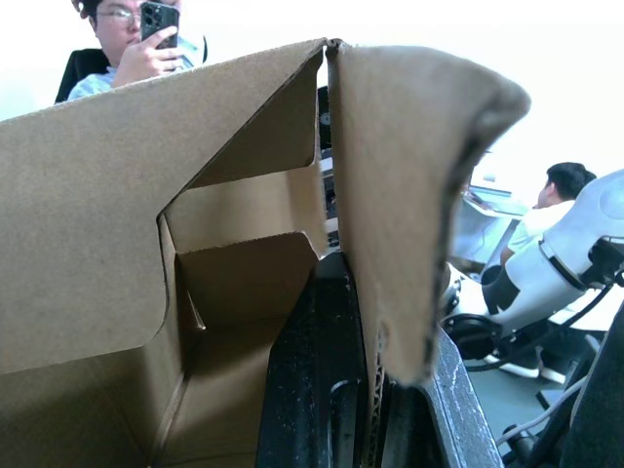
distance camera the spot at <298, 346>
The camera is 64 mm from the spot at <298, 346>.
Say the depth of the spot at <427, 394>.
Maybe 60 mm.
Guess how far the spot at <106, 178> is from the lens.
The spot at <106, 178> sits about 61 mm away.
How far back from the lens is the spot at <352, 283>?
Looks like 75 mm.
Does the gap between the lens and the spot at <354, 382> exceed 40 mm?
yep
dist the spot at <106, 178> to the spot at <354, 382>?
About 51 mm, straight-line.
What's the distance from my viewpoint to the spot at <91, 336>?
Somewhere near 62 mm.
